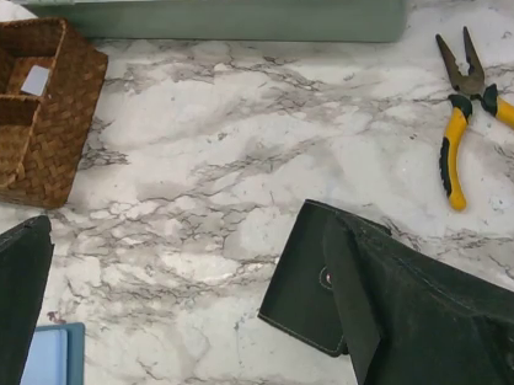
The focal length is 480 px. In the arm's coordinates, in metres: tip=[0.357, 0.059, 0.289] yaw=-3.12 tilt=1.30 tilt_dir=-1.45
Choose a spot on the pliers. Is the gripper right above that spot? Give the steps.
Pliers: pixel (471, 89)
Going straight down, the gripper lands at: (321, 312)
Gap right in the picture ≈ 0.139 m
Gap up in the picture ≈ 0.169 m
Picture right, in the arm's axes = (cos(yaw), sin(yaw)) = (cos(-3.12), sin(-3.12)) = (-1.000, -0.022)
Picture up, in the arm's axes = (-sin(yaw), cos(yaw)) = (0.022, -1.000)
Move = gap right * picture right + gap up * picture up = 0.139 * (-1.000, -0.022) + 0.169 * (0.022, -1.000) = (-0.135, -0.172) m
Target = tip + move = (0.357, 0.059) + (-0.135, -0.172) = (0.222, -0.113) m
Distance to move = sqrt((-0.135)^2 + (-0.172)^2) = 0.219 m
Lined up (within 0.02 m)? 0.219 >= 0.02, so no
